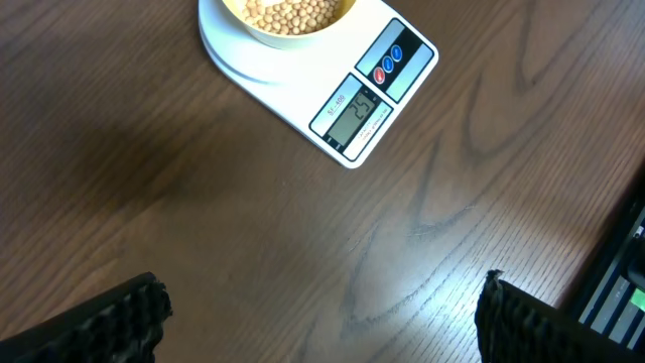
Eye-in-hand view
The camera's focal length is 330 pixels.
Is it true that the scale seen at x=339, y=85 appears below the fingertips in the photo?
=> no
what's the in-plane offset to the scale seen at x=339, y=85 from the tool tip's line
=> right by 1.3cm / up by 1.8cm
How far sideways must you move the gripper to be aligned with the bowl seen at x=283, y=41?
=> left by 3.3cm
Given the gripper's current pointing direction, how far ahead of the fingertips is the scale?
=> 24.6cm
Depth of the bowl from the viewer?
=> 26.0cm
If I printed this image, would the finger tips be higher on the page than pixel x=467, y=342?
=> yes
